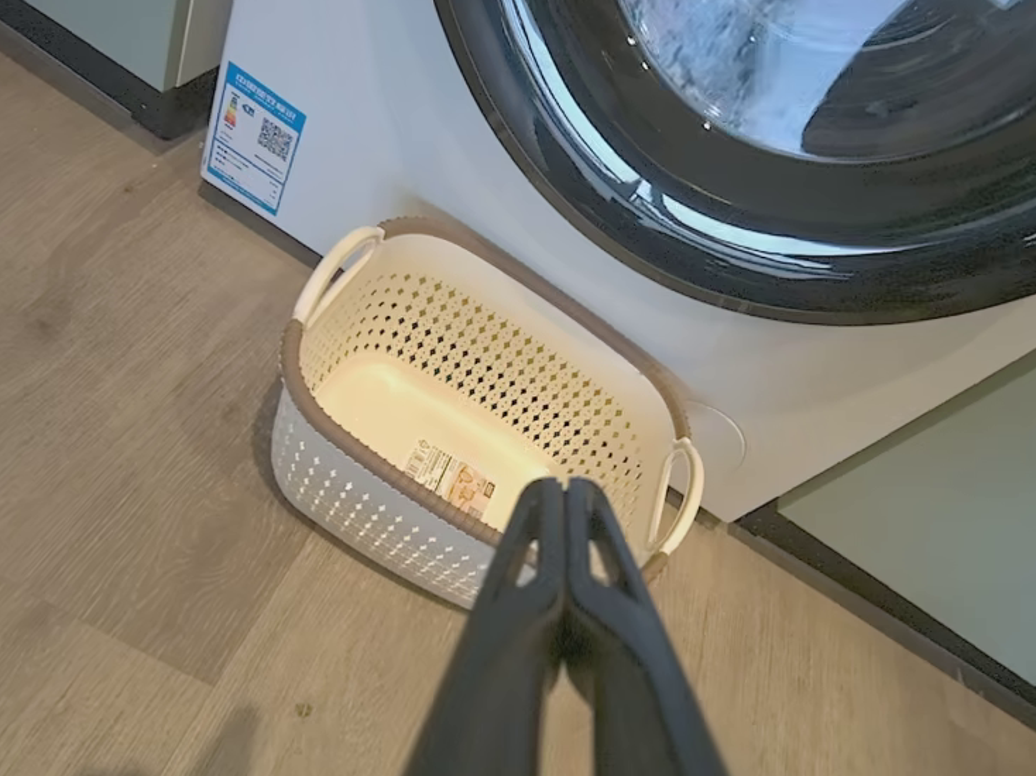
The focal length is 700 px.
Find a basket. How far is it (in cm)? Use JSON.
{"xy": [465, 387], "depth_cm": 62.5}
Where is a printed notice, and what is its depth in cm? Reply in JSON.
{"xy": [259, 126], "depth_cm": 53.9}
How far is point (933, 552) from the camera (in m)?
0.653
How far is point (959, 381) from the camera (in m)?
0.509
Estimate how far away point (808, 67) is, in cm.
40.1
